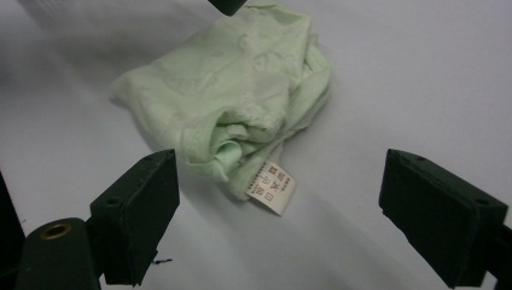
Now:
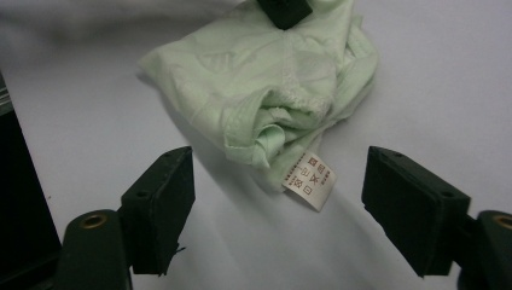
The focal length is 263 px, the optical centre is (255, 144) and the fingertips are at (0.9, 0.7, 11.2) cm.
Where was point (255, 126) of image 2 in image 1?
[212, 143]
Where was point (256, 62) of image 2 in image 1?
[218, 83]
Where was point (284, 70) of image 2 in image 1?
[243, 90]
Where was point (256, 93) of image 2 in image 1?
[212, 114]
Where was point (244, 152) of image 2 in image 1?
[204, 168]
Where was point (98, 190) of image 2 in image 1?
[71, 208]
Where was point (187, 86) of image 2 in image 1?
[152, 107]
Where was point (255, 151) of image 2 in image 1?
[214, 166]
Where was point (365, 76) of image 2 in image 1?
[319, 89]
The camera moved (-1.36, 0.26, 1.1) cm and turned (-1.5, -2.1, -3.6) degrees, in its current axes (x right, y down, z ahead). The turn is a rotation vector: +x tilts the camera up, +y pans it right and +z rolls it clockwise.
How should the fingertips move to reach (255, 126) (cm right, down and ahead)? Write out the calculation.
In image 1: (212, 143)
Lens distortion: small
With the camera's turn undone = (212, 143) rotated by (1.5, 2.1, 3.6) degrees = (222, 134)
Disparity in x = 222 - 255 = -33 px
Pixels from centre = 222 - 255 = -33 px
Depth = (focal length * move right - pixels from centre * move ahead) / disparity = (263 * (-1.36) - (-33) * 1.1) / (-33) = (-357.68 - (-36.3)) / (-33) = -321.38 / (-33) = 9.7 cm
Right of the camera = (x - centre x) * depth / focal length = (255 - 255) * 9.7 / 263 = 0.0 cm
Down from the camera = (y - centre y) * depth / focal length = (126 - 144) * 9.7 / 263 = -0.7 cm
Offset = (right, down, depth) - fingertips = (0.0, -0.7, 9.7) - (0.9, 0.7, 11.2) = (-0.9, -1.4, -1.5) cm
Would the fingertips close on that exact spot? maybe
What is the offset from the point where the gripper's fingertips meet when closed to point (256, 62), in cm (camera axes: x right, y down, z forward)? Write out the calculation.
In image 1: (218, 83)
Lens distortion: small
With the camera's turn undone = (218, 83) rotated by (1.5, 2.1, 3.6) degrees = (232, 74)
Disparity in x = 232 - 256 = -24 px
Pixels from centre = 232 - 255 = -23 px
Depth = (focal length * move right - pixels from centre * move ahead) / disparity = (263 * (-1.36) - (-23) * 1.1) / (-24) = (-357.68 - (-25.3)) / (-24) = -332.38 / (-24) = 13.8 cm
Right of the camera = (x - centre x) * depth / focal length = (256 - 255) * 13.8 / 263 = 0.1 cm
Down from the camera = (y - centre y) * depth / focal length = (62 - 144) * 13.8 / 263 = -4.3 cm
Offset = (right, down, depth) - fingertips = (0.1, -4.3, 13.8) - (0.9, 0.7, 11.2) = (-0.8, -5.0, 2.6) cm
Would the fingertips close on that exact spot? no
